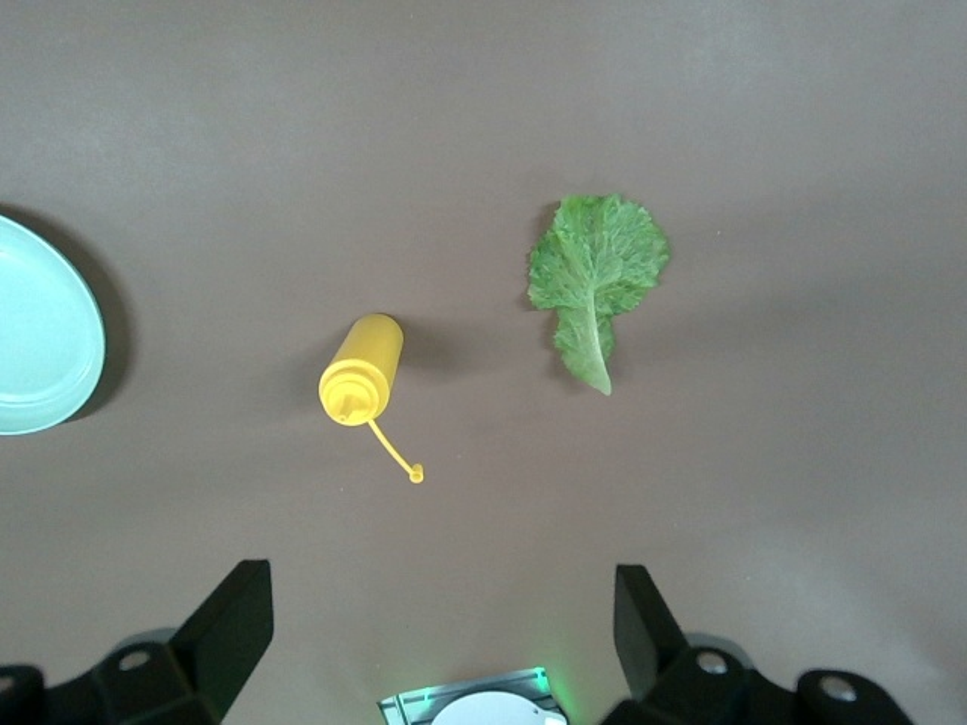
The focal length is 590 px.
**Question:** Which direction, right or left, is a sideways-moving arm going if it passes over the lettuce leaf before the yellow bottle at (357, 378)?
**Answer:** left

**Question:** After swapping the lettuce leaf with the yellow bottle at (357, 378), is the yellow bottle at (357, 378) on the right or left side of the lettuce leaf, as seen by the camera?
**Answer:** right

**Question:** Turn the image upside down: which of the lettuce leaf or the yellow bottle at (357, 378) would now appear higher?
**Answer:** the yellow bottle

